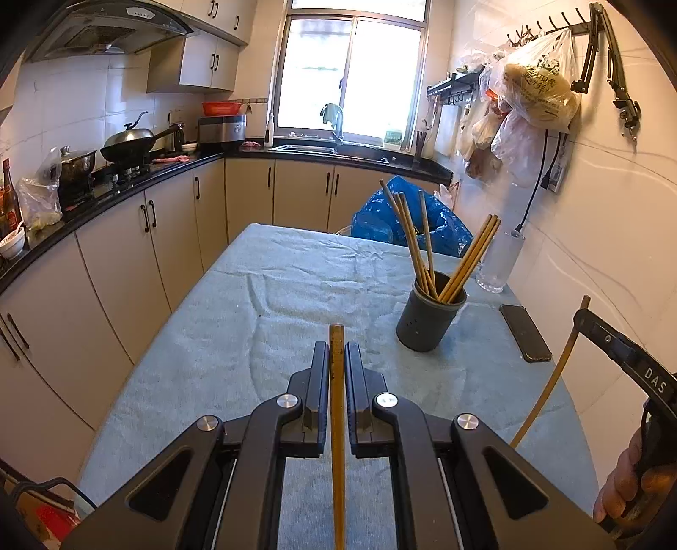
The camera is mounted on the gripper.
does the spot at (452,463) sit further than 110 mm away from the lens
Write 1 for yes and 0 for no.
0
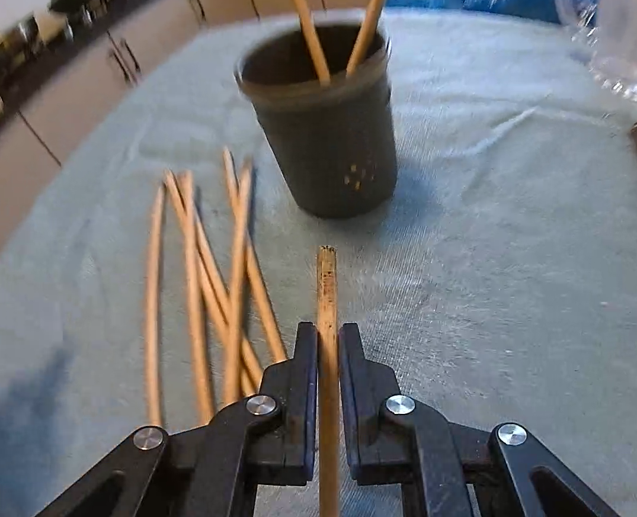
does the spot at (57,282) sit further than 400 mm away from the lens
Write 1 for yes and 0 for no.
0
